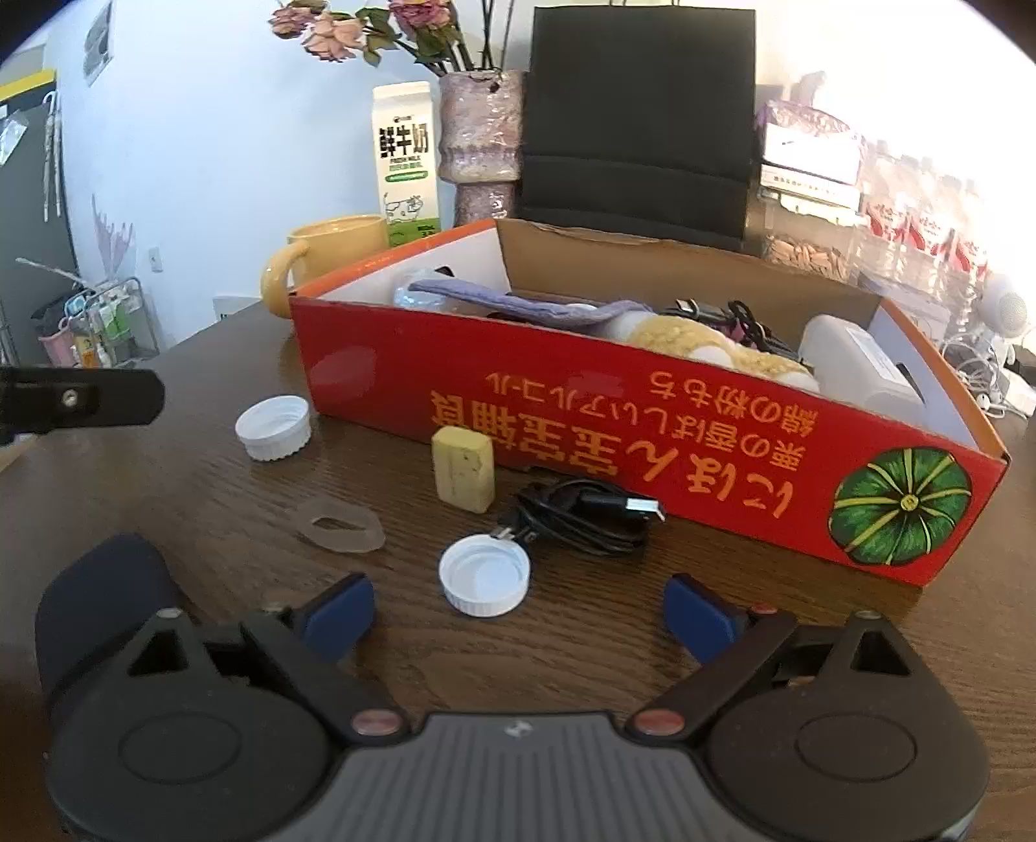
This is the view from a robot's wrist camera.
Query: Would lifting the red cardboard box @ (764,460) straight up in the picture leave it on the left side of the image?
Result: no
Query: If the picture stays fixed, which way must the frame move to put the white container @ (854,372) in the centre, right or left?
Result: right
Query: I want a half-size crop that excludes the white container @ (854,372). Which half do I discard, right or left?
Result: right
